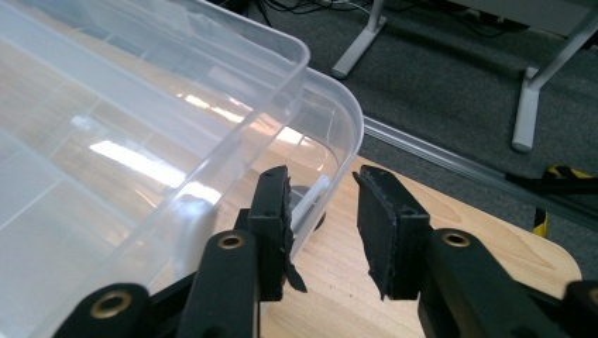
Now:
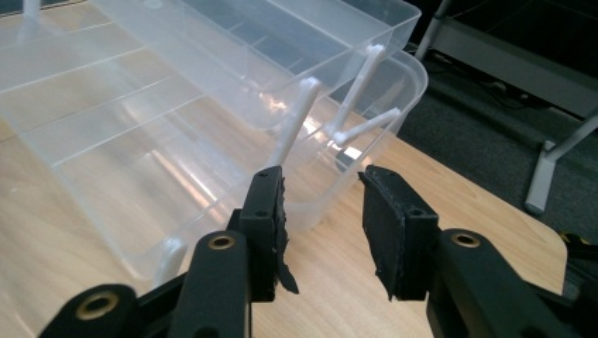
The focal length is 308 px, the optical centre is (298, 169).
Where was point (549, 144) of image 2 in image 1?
[531, 71]
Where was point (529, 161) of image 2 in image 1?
[512, 93]
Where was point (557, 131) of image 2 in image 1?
[539, 53]
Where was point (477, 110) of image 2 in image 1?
[452, 46]
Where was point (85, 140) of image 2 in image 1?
out of view
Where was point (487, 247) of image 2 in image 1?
on the gripper
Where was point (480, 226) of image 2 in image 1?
hidden
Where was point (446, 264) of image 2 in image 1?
on the gripper
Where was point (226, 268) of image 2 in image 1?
on the gripper
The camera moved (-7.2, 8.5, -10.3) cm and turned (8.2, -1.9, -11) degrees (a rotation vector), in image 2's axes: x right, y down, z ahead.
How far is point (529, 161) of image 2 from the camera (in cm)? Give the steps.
In image 1: (512, 93)
Lens distortion: small
Corrected for the turn = (512, 93) rotated by (-8.2, 1.9, 11) degrees = (531, 180)
Parallax in y = 180 - 161 = 19 px
Pixels from centre = 180 - 169 = 11 px
Depth = (focal length * move down - pixels from centre * move ahead) / parallax = (308 * 8.5 - 11 * (-10.3)) / 19 = (2618 - (-113.3)) / 19 = 2731.3 / 19 = 143.8 cm
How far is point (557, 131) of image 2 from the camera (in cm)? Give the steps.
In image 1: (539, 53)
Lens distortion: small
Corrected for the turn = (539, 53) rotated by (-8.2, 1.9, 11) degrees = (561, 146)
Parallax in y = 146 - 131 = 15 px
Pixels from centre = 146 - 169 = -23 px
Depth = (focal length * move down - pixels from centre * move ahead) / parallax = (308 * 8.5 - (-23) * (-10.3)) / 15 = (2618 - 236.9) / 15 = 2381.1 / 15 = 158.7 cm
